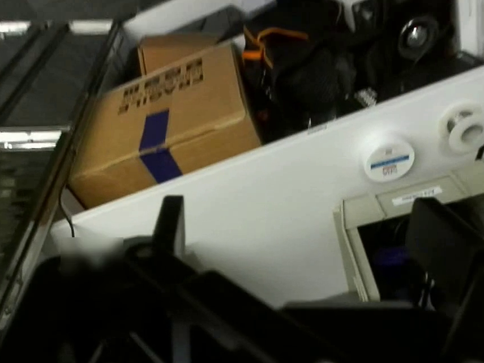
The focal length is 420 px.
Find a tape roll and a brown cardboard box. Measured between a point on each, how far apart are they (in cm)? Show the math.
Tape roll: at (467, 125), depth ~ 54.5 cm
Brown cardboard box: at (170, 125), depth ~ 72.3 cm
Offset in the image plane ~ 41.1 cm
Depth offset = 72.3 - 54.5 = 17.8 cm
Distance = sqrt(offset in the image plane**2 + depth offset**2) = sqrt(41.1**2 + 17.8**2) = 44.8 cm
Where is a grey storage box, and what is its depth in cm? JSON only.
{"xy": [475, 184], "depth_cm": 55.1}
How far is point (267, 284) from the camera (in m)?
0.750
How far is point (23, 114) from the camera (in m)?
0.822
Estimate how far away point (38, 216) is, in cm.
61.1
